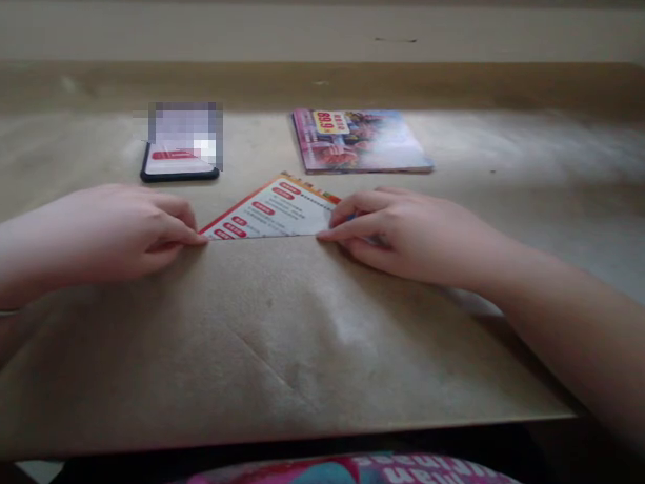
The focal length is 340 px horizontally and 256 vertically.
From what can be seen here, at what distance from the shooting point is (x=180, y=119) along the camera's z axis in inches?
14.06

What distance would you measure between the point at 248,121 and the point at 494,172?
0.951ft

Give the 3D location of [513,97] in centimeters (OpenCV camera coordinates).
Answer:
(27.7, -28.2, 49.2)

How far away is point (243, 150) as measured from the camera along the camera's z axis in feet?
1.15

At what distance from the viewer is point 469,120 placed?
0.45 metres

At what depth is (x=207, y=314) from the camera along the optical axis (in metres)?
0.25

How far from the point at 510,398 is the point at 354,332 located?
0.336 ft

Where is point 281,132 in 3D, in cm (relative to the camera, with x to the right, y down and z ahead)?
(-4.7, -17.3, 37.4)

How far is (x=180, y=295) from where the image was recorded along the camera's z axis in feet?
0.84

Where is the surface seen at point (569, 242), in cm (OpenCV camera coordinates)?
(21.4, -0.4, 34.1)

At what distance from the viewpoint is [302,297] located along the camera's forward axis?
275 millimetres

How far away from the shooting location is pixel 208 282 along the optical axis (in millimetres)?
266

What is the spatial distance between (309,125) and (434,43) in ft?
1.06

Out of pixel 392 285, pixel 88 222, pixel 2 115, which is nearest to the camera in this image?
pixel 88 222

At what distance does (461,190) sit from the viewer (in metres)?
0.36

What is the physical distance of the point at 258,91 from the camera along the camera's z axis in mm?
412

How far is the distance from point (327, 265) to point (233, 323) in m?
0.09

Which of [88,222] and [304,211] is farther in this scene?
[304,211]

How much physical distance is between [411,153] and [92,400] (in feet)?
1.29

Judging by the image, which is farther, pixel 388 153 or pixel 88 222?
pixel 388 153

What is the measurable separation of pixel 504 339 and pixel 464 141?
0.935 feet

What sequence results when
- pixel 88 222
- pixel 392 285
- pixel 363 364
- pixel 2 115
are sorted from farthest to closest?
pixel 2 115 > pixel 392 285 > pixel 363 364 > pixel 88 222
